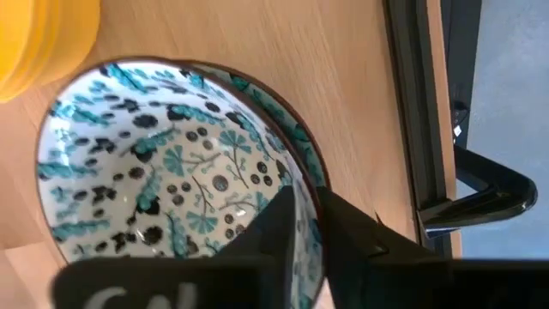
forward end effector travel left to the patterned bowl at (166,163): 4.4cm
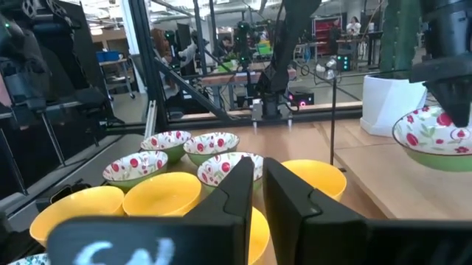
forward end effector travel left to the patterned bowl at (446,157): 20.1cm
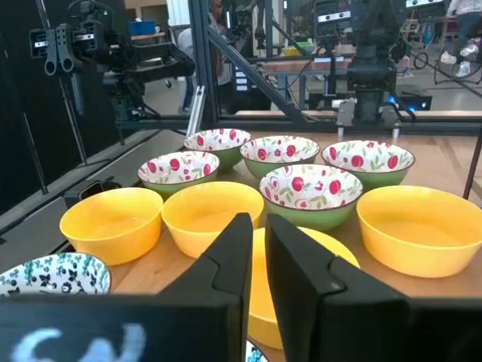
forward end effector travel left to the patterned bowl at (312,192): 30.2cm
